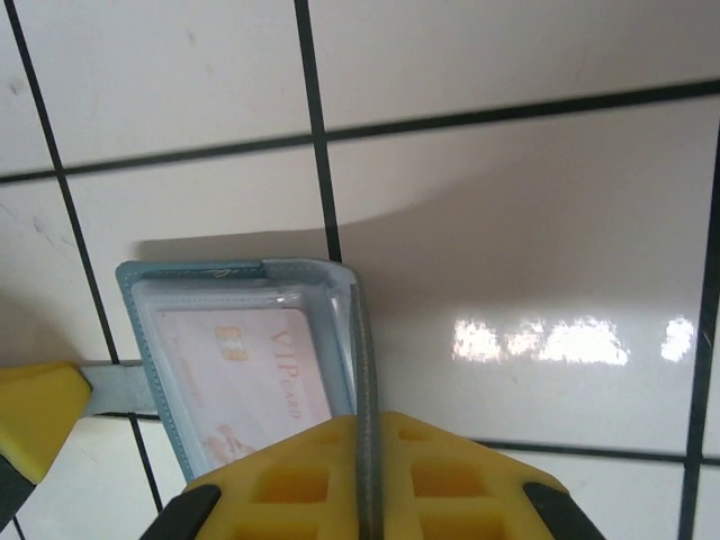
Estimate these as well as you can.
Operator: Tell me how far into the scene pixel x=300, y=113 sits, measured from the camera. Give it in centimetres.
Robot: 13 cm or so.
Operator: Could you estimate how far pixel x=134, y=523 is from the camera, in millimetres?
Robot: Pixel x=134, y=523 sits about 207 mm away.
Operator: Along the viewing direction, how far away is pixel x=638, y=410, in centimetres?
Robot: 13 cm or so.
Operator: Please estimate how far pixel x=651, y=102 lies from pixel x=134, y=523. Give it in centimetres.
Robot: 26 cm
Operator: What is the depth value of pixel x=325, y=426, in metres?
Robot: Looks like 0.08 m.
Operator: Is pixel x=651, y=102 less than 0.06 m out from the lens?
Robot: No.
